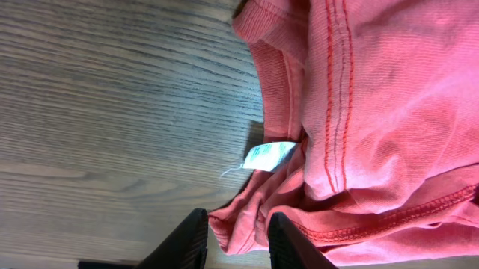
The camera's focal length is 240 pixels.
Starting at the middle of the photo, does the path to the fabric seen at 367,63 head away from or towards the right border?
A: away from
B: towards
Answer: B
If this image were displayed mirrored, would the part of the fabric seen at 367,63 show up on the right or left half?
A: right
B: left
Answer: B
